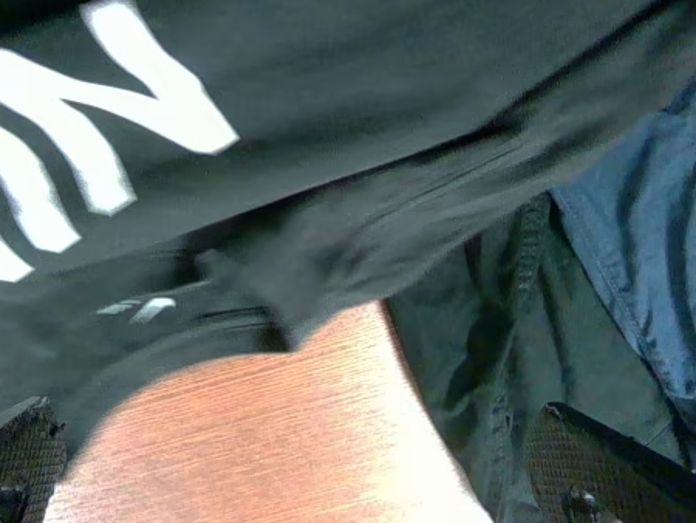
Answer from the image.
What lateral offset separates the navy garment at <678, 211> from the gripper's fingertips?
A. 18cm to the right B. 18cm to the left
Answer:
A
Would the gripper still be short of the dark garment at <506, 330> after advancing 30cm in the direction it points?
A. Yes B. No
Answer:
B
left/right distance from the fingertips to the dark garment at <506, 330>
A. 10cm to the left B. 10cm to the right
Answer:
B
